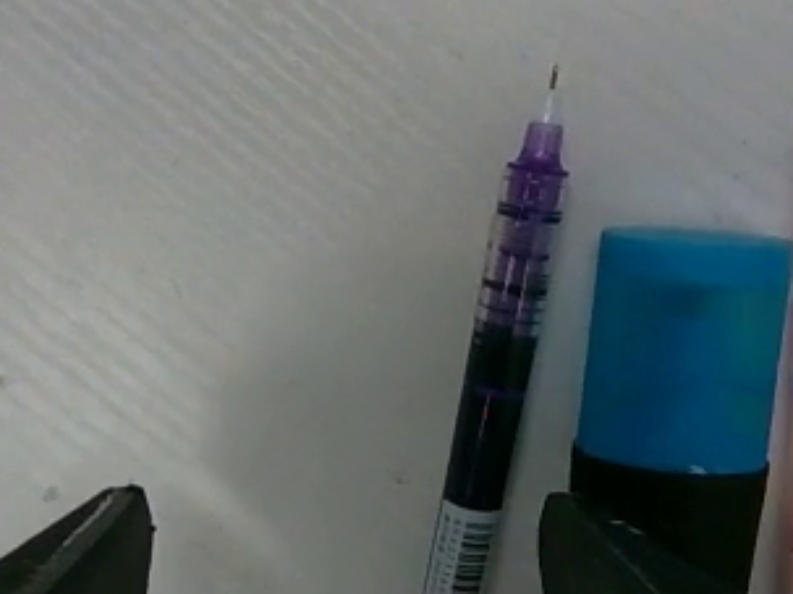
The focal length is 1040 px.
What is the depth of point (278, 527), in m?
0.169
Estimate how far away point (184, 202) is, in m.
0.158
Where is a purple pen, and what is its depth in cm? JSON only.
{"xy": [532, 192], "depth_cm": 14.7}
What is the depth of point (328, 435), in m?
0.164
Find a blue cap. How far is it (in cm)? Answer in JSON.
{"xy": [689, 302], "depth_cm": 13.7}
